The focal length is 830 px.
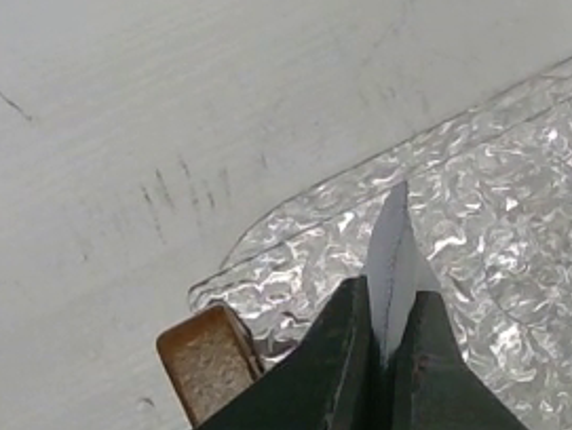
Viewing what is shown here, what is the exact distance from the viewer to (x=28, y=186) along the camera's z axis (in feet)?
1.004

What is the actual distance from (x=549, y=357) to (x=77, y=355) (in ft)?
0.521

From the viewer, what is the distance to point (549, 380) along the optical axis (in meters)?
0.269

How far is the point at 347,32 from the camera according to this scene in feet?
0.998

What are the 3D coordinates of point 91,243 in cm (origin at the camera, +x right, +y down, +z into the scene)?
(-6.5, 1.0, 29.9)

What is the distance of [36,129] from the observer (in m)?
0.310

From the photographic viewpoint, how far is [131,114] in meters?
0.307

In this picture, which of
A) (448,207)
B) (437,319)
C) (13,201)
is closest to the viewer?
(437,319)

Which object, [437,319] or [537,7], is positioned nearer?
[437,319]

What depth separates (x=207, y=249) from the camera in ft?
0.964

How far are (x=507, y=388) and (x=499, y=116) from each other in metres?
0.096

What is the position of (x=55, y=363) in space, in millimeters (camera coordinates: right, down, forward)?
(-75, 50, 292)

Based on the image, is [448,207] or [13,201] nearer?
[448,207]

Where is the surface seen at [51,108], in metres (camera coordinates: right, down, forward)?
(-0.082, -0.038, 0.311)

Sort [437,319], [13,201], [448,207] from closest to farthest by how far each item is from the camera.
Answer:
1. [437,319]
2. [448,207]
3. [13,201]

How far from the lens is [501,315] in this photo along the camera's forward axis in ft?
0.903

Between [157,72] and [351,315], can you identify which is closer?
[351,315]

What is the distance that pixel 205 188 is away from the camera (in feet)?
0.979

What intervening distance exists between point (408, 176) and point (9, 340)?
5.74 inches

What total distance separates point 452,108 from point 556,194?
0.158 feet

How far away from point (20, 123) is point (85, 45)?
1.42 inches

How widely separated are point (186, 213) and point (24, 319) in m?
0.064

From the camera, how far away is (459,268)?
281mm
